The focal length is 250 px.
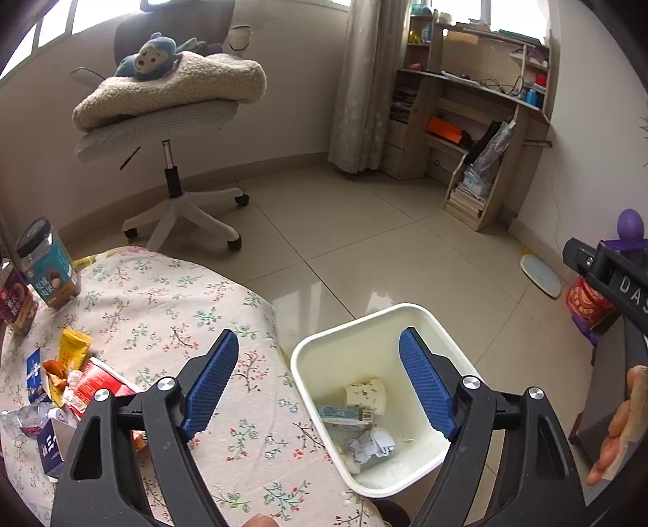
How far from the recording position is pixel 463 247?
967 mm

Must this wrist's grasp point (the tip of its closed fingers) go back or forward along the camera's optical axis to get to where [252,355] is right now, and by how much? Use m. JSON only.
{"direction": "forward", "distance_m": 0.157}

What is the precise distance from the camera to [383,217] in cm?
107.6

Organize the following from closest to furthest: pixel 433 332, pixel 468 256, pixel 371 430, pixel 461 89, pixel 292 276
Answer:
pixel 433 332, pixel 371 430, pixel 292 276, pixel 468 256, pixel 461 89

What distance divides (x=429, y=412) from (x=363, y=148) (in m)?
1.392

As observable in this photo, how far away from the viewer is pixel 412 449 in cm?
37.1

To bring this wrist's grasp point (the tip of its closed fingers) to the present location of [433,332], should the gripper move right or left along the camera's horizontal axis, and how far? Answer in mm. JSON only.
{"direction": "right", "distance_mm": 173}

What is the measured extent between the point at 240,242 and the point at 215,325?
56.0 centimetres

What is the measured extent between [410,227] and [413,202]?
27.0 centimetres

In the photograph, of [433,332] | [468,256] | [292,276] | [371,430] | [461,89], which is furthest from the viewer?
[461,89]

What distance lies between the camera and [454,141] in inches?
45.45

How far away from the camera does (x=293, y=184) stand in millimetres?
1250

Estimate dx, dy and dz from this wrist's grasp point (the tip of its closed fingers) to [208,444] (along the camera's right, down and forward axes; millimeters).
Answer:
(-118, 154, 69)

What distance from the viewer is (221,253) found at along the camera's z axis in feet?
2.685

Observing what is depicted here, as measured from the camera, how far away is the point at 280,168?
135.9cm

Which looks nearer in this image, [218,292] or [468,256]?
[218,292]

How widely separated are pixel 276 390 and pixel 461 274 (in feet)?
2.724

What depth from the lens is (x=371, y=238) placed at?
954 millimetres

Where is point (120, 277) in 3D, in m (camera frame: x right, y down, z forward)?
(-0.366, 0.017, 0.354)

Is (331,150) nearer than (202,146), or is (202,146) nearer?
(202,146)

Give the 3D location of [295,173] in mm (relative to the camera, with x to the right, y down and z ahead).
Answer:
(-138, -547, 1364)

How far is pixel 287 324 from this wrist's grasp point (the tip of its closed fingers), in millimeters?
526

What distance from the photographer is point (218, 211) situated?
39.59 inches

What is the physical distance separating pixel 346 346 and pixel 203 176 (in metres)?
1.190

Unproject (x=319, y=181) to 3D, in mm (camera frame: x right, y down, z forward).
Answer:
(2, -471, 1300)

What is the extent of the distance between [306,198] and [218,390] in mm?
1126

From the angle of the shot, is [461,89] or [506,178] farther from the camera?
[461,89]
